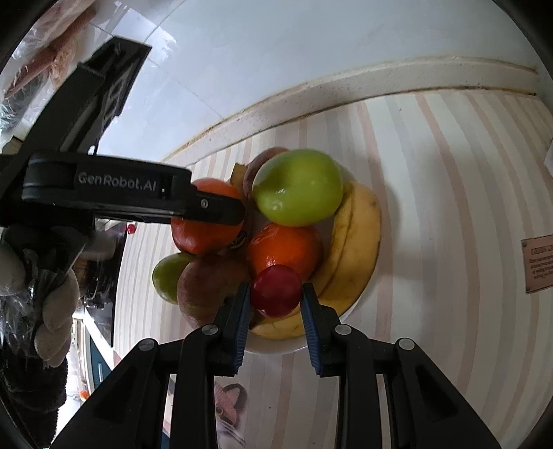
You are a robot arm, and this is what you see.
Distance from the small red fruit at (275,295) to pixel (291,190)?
6.3 cm

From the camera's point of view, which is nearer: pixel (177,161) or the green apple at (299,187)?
the green apple at (299,187)

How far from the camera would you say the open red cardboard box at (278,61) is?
This image doesn't seem to have an open red cardboard box in it.

